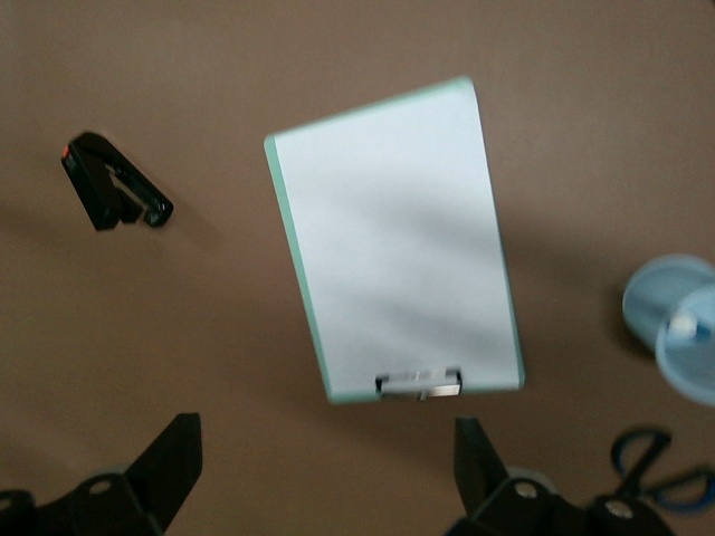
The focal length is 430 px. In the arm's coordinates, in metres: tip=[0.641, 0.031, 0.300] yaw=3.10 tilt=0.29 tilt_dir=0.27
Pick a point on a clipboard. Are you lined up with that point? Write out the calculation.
Clipboard: pixel (383, 184)
Where the gripper would land: (426, 270)
Error right in the picture ≈ -0.045 m
Error up in the picture ≈ 0.087 m
Picture right, in the arm's axes = (cos(yaw), sin(yaw)) = (cos(3.10), sin(3.10)) = (-0.999, 0.042)
Picture up, in the arm's axes = (-sin(yaw), cos(yaw)) = (-0.042, -0.999)
Move = error right × picture right + error up × picture up = -0.045 × (-0.999, 0.042) + 0.087 × (-0.042, -0.999) = (0.041, -0.089) m
Target = tip + move = (0.641, 0.031) + (0.041, -0.089) = (0.682, -0.058) m
Length of the move = √(0.041² + (-0.089)²) = 0.098 m
Lined up (within 0.02 m)? 0.098 ≥ 0.02, so no
